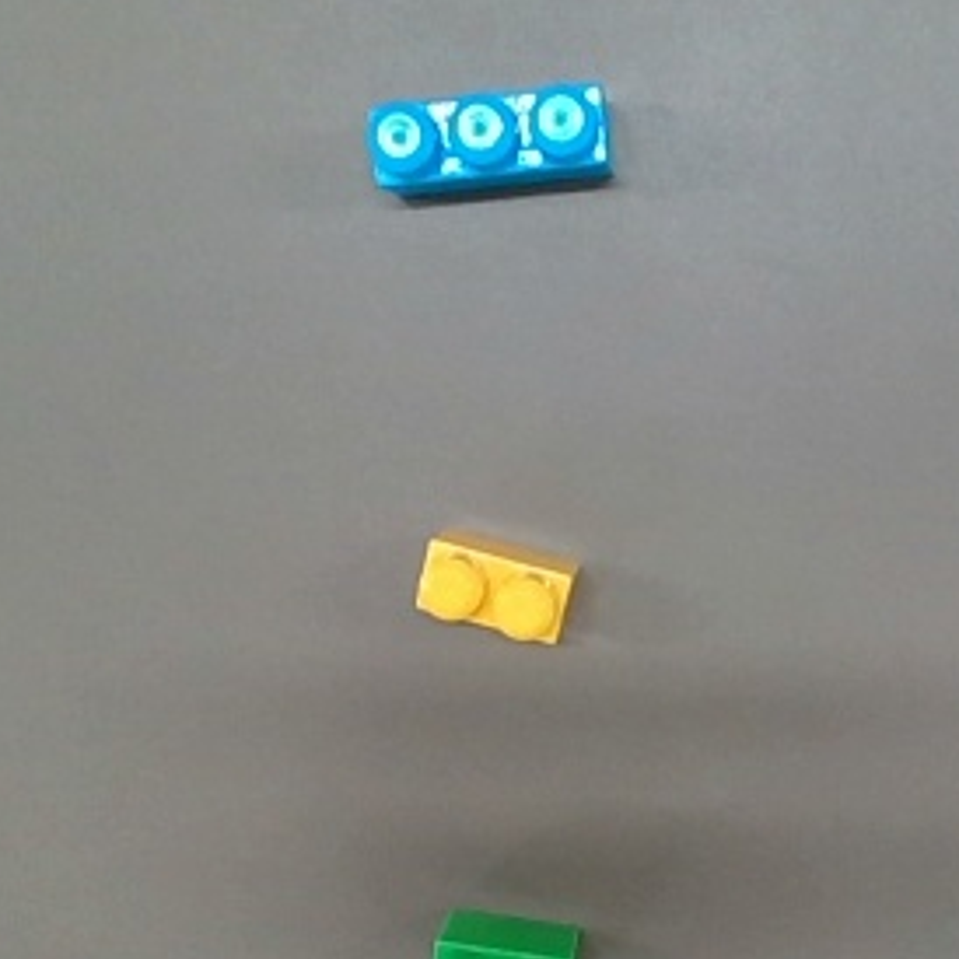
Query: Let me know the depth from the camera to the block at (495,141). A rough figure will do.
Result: The block at (495,141) sits about 54cm away.
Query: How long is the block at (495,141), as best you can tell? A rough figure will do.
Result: Around 9cm long.
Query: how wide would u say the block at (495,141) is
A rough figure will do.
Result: My estimate is 4cm.
